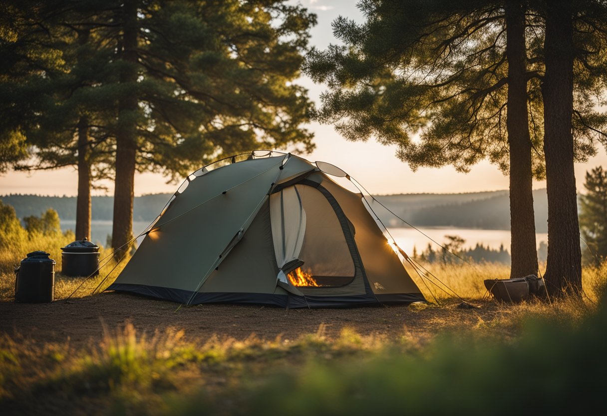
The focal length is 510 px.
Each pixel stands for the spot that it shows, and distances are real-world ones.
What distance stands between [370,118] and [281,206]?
8.37ft

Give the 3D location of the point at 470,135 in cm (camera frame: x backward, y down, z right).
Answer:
(-1011, -143, 331)

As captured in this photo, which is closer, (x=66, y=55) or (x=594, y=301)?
(x=594, y=301)

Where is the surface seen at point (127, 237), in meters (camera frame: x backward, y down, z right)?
(-14.04, 0.82, -4.85)

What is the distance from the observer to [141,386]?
3096mm

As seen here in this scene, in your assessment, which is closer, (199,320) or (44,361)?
(44,361)

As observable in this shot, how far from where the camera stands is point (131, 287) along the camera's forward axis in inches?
348

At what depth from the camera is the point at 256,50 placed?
15.3 m

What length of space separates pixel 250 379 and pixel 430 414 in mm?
1130

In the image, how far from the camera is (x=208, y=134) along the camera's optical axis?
1492cm

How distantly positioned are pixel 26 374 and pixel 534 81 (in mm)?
9440

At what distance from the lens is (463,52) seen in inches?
380

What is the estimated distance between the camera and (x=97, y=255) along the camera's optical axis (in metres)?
10.7

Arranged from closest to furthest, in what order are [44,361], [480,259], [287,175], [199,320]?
[44,361] < [199,320] < [287,175] < [480,259]

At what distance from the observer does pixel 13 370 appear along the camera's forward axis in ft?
11.6

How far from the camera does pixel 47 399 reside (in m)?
3.10

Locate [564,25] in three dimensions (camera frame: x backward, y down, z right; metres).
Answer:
(-8.23, -2.93, 4.21)

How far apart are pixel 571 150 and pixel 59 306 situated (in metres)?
8.32

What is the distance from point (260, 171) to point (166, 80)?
307 inches

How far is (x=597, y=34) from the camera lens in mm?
8570

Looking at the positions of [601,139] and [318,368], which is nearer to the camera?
[318,368]

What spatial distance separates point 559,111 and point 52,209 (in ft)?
75.6

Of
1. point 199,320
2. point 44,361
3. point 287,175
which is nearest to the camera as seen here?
point 44,361
